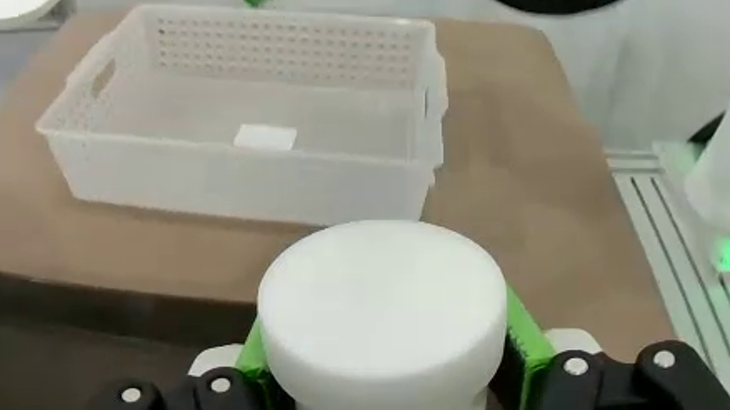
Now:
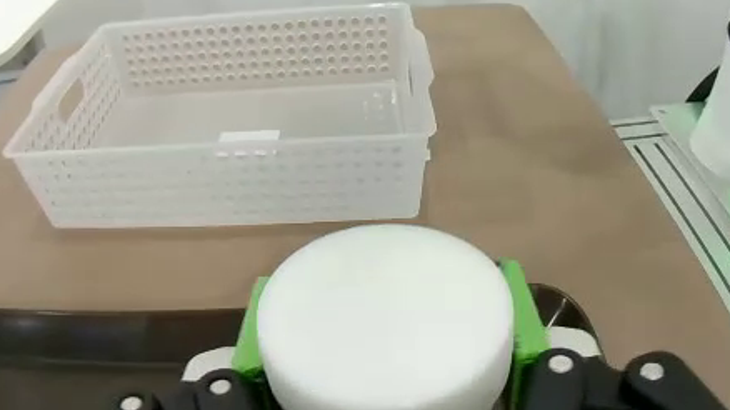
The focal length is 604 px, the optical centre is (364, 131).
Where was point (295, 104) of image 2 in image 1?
[314, 104]
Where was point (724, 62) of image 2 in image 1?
[728, 113]
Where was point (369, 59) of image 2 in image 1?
[389, 70]
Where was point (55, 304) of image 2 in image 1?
[71, 273]
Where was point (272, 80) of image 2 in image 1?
[294, 78]
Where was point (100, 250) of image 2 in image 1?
[117, 226]
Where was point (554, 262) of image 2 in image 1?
[533, 293]
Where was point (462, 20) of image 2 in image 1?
[483, 38]
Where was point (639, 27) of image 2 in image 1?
[655, 54]
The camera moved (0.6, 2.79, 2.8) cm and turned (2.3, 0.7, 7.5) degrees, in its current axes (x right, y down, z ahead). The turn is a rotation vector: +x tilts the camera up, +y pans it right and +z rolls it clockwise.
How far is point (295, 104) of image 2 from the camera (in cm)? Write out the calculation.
Match in image 1: (314, 104)
Lens distortion: small
Without the rotation = (314, 104) rotated by (-2.3, -0.7, -7.5) degrees = (305, 135)
Disparity in y = 135 − 104 = 31 px
Pixels from centre = 135 − 131 = 4 px
Depth = (focal length × move down − pixels from centre × move ahead) ÷ disparity = (604 × 2.79 − 4 × 2.8) ÷ 31 = (1685.16 − 11.2) ÷ 31 = 1673.96 ÷ 31 = 54.0 cm
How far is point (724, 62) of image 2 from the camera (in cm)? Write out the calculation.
Match in image 1: (728, 113)
Lens distortion: too large to triangulate
Depth ≈ 59.9 cm
